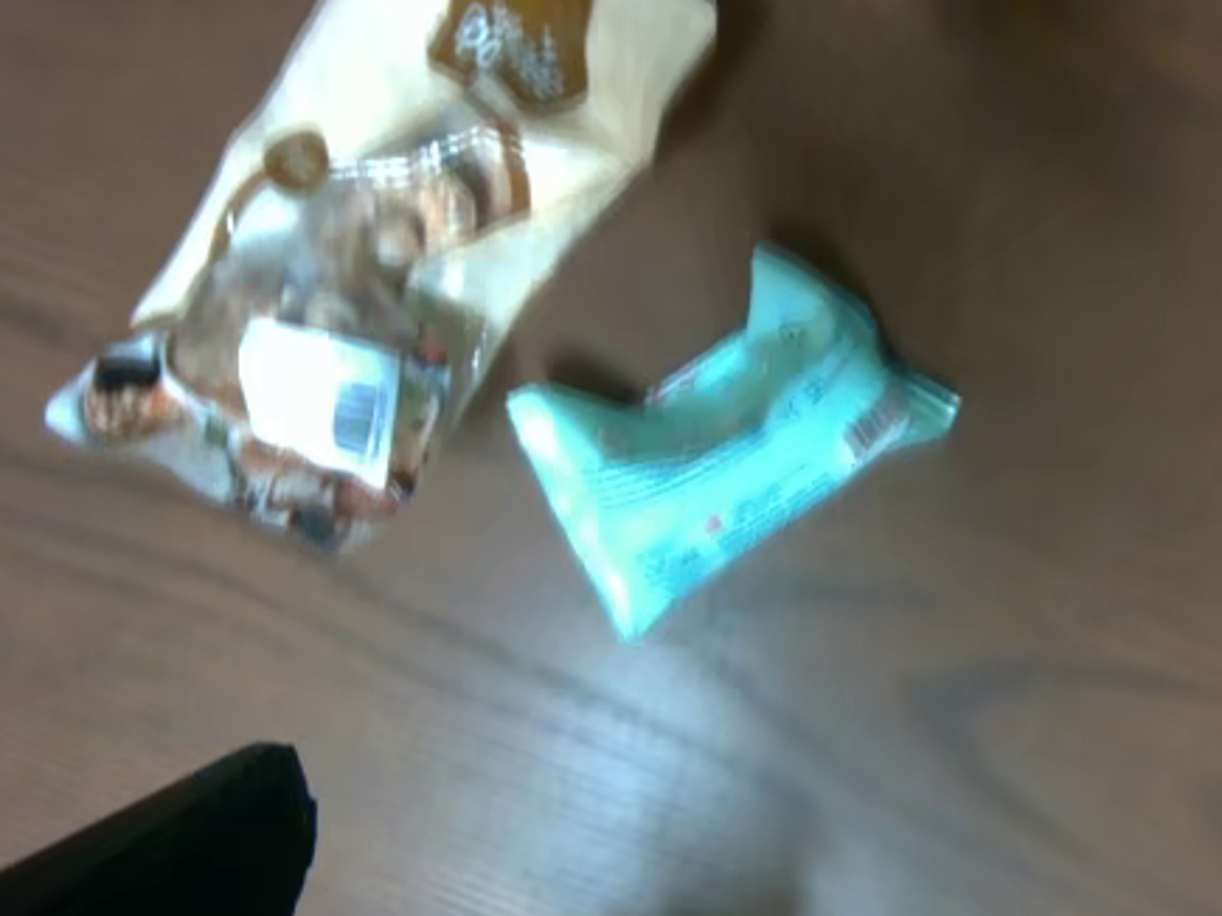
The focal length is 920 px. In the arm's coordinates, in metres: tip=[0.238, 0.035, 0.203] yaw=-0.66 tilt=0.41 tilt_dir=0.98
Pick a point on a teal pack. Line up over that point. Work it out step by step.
Teal pack: at (681, 476)
Spot straight below the gripper: (754, 544)
Offset right in the picture: about -0.021 m
Offset up in the picture: about 0.025 m
Picture right, in the arm's axes = (cos(yaw), sin(yaw)) = (cos(-0.66), sin(-0.66)) = (0.790, -0.613)
Picture up, in the arm's axes = (-sin(yaw), cos(yaw)) = (0.613, 0.790)
Move = offset right * picture right + offset up * picture up = -0.021 * (0.790, -0.613) + 0.025 * (0.613, 0.790) = (-0.001, 0.033) m
Target = tip + move = (0.238, 0.035) + (-0.001, 0.033) = (0.237, 0.068) m
Length of the move = sqrt((-0.001)^2 + 0.033^2) = 0.033 m
Lined up to begin with (within 0.02 m)? 0.033 >= 0.02, so no
